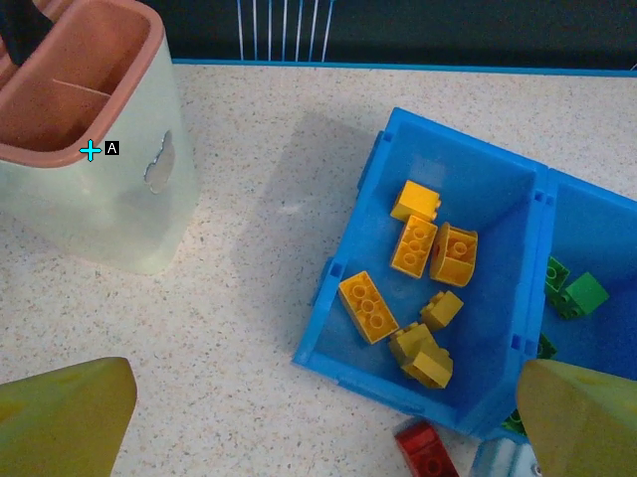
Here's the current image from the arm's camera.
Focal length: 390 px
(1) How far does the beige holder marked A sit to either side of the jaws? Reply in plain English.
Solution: Probably 5.0 inches left.
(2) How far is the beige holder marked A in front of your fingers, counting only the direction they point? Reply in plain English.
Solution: The beige holder marked A: 5.3 inches.
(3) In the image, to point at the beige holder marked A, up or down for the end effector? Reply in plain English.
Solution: It has to go up to point at the beige holder marked A.
